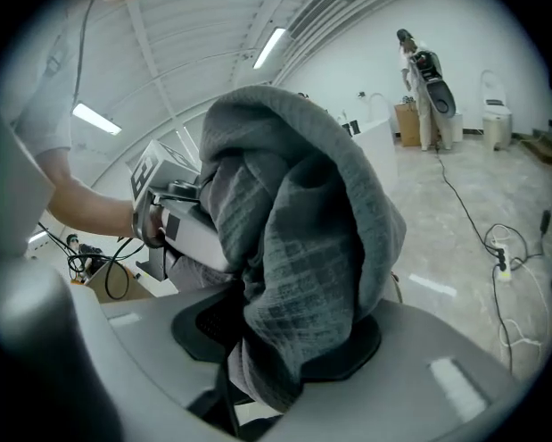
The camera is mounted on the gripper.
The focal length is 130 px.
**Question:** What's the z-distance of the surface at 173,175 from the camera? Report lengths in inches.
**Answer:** I'd say 4.9 inches.

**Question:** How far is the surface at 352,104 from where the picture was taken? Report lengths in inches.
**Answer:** Close to 79.6 inches.

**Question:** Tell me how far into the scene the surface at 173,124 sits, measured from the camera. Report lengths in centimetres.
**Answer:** Estimated at 235.9 centimetres.

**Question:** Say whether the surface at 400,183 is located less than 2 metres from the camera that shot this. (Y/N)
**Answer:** Y

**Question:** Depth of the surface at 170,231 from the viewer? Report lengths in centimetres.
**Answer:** Close to 10.1 centimetres.

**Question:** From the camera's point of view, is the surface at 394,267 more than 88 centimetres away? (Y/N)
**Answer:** N

